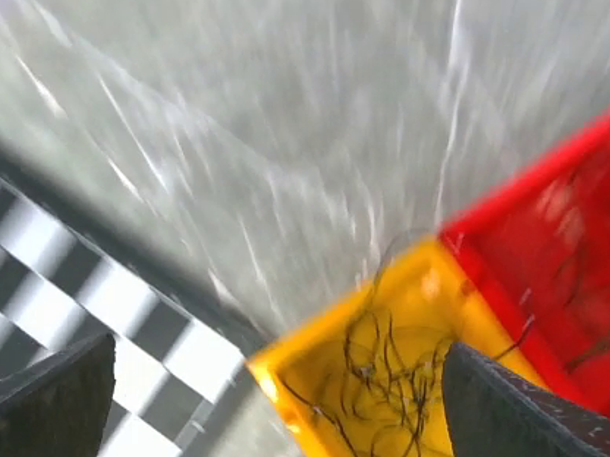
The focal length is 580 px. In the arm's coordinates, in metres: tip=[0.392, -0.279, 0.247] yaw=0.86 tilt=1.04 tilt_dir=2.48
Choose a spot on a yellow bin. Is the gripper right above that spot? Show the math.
Yellow bin: pixel (320, 375)
Going straight down, the gripper lands at: (323, 366)
Gap right in the image ≈ -0.001 m
Gap up in the image ≈ -0.006 m
Image right, in the arm's axes = (cos(yaw), sin(yaw)) = (cos(0.86), sin(0.86)) = (0.652, 0.758)
Image up, in the arm's axes = (-sin(yaw), cos(yaw)) = (-0.758, 0.652)
Move = gap right * image right + gap up * image up = -0.001 * (0.652, 0.758) + (-0.006) * (-0.758, 0.652) = (0.004, -0.005) m
Target = tip + move = (0.392, -0.279) + (0.004, -0.005) = (0.396, -0.284) m
Distance to move = sqrt(0.004^2 + (-0.005)^2) = 0.006 m
Lined up (within 0.02 m)? 0.006 < 0.02, so yes
